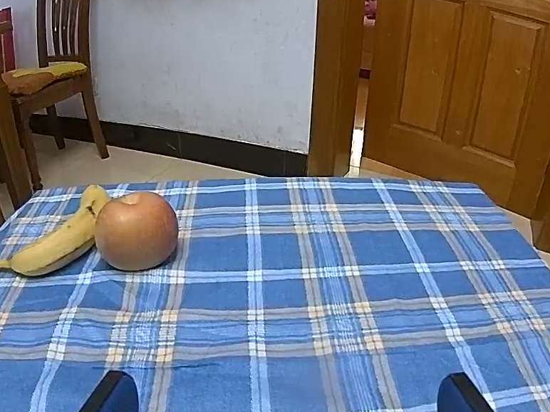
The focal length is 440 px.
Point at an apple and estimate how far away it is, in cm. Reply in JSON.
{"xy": [136, 226], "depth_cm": 33.3}
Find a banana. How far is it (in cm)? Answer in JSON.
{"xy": [73, 239], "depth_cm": 35.4}
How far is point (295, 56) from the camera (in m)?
1.390
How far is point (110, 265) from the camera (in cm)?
36.8
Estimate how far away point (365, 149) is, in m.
1.849
